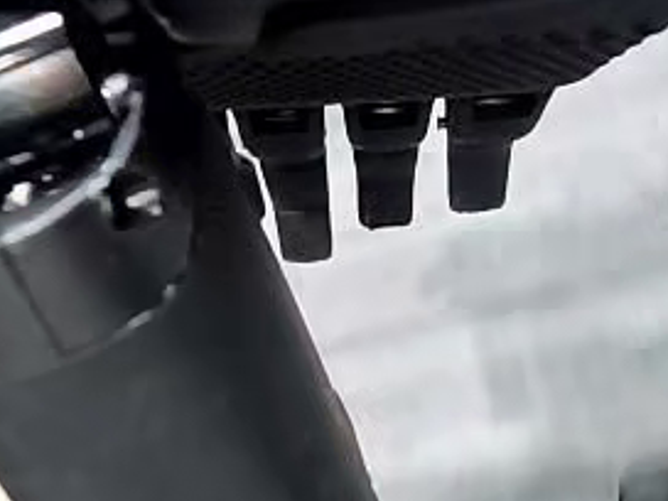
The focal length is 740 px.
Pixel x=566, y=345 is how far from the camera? around 62 cm
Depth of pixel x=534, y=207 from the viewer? around 65 cm
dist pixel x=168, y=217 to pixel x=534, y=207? around 62 cm
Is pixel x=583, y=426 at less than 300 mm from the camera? no
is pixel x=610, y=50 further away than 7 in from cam no
